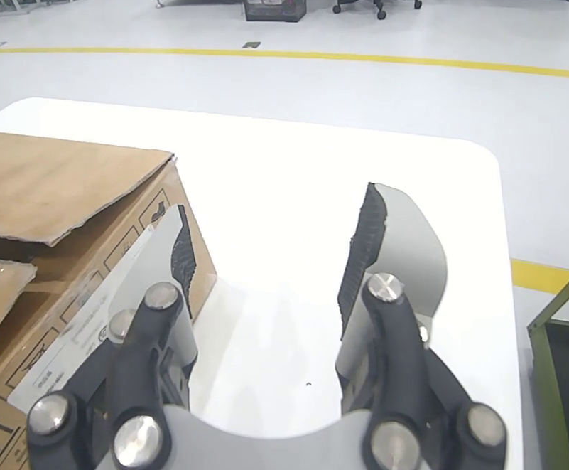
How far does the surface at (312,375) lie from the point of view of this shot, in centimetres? The camera is 30.4 centimetres from the surface at (312,375).
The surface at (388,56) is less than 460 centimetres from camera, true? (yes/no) Yes.
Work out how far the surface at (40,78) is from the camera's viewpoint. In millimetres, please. 2328 millimetres from the camera.
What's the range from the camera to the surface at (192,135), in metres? Around 0.564 metres.
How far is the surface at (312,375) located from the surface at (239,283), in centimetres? That's roughly 12.1 centimetres.
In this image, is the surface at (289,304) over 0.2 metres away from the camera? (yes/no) Yes.
